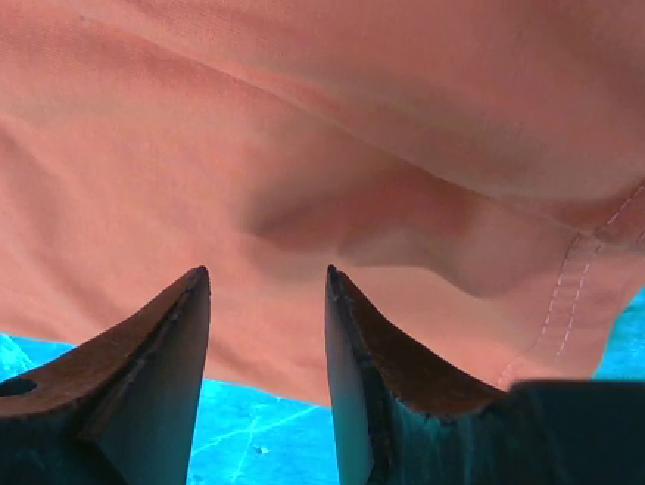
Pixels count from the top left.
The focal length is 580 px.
Operator: How far is point (x=307, y=109) away from point (x=62, y=438)? I need it in cm. Just the number.
Robot: 8.9
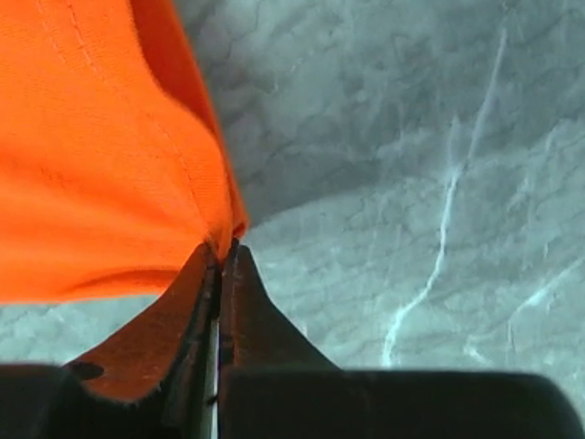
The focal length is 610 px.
Operator: How far is point (x=207, y=272) away from point (x=8, y=335)? I need it in cm. Just the number.
Robot: 11.3
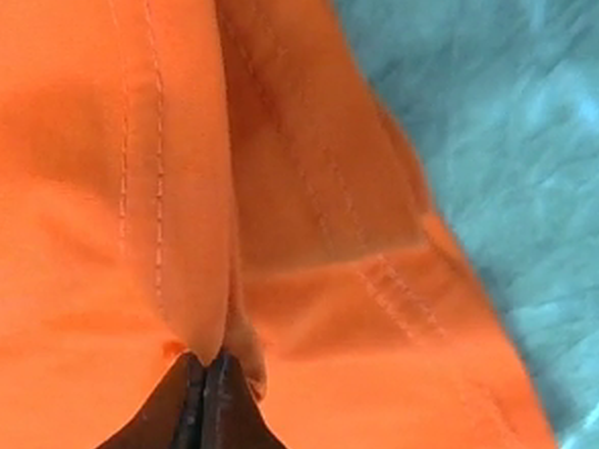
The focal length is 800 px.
Operator: How far is point (x=561, y=43) away from point (x=308, y=284)? I need it in cm. Just the number.
Robot: 7.3
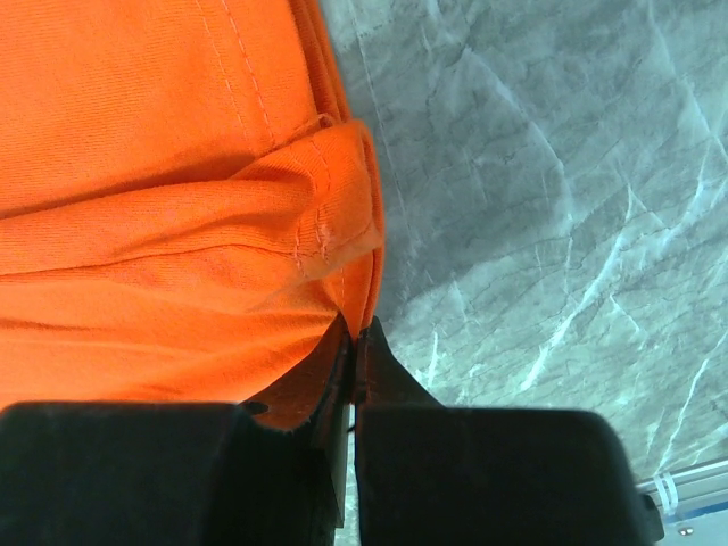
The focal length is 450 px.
Operator: How far is point (x=352, y=55) away from point (x=275, y=287)? I need it in cm. Just the number.
Robot: 6.7
